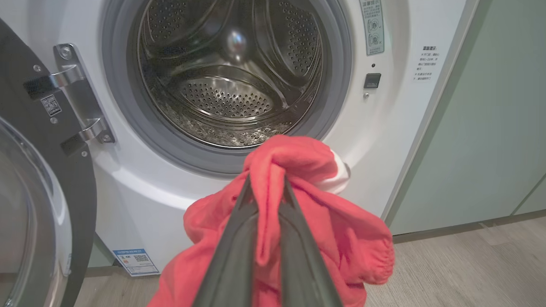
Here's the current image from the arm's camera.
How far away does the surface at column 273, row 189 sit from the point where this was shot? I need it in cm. 8.5 cm
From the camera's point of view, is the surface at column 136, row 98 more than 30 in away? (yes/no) no
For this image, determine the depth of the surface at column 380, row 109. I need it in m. 0.357 m
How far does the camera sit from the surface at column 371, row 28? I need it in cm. 28.6 cm
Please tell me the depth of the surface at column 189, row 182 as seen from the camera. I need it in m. 0.410 m
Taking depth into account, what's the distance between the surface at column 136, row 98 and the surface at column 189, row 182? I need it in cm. 16.8 cm
